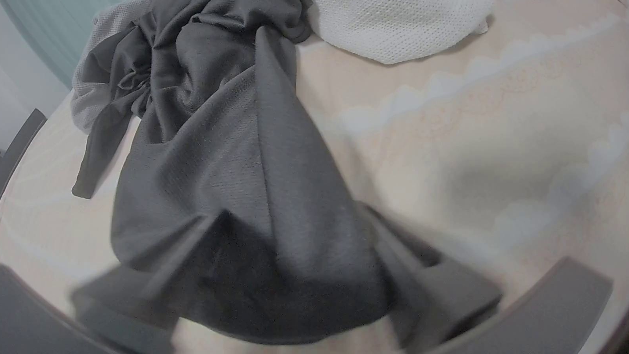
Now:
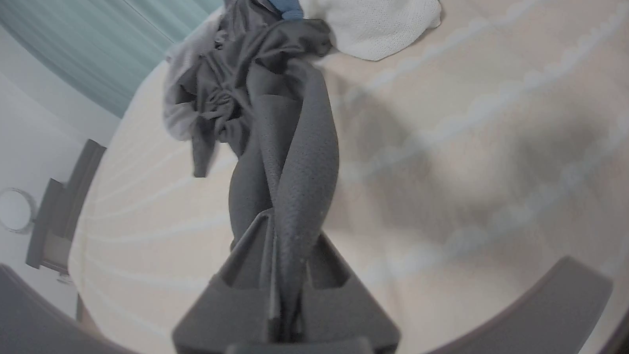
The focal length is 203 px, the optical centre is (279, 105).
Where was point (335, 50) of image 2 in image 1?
[316, 38]
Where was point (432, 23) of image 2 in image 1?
[480, 26]
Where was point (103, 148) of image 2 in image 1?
[44, 121]
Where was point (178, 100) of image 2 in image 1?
[88, 77]
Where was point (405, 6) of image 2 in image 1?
out of view
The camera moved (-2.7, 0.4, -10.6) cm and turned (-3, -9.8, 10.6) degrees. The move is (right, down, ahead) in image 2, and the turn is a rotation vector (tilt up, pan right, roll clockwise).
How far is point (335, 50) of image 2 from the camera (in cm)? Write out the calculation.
Same point in image 1: (316, 38)
Lens distortion: small
With the camera's turn undone = (316, 38) rotated by (3, 9.8, -10.6) degrees = (339, 13)
Parallax in y = 13 - 50 = -37 px
Pixels from centre = 13 - 105 = -92 px
Depth = (focal length * move down - pixels from centre * move ahead) / parallax = (203 * 0.4 - (-92) * (-10.6)) / (-37) = (81.2 - 975.2) / (-37) = -894 / (-37) = 24.2 cm
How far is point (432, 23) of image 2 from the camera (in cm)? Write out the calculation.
Same point in image 1: (480, 26)
Lens distortion: too large to triangulate
Depth ~ 16.9 cm
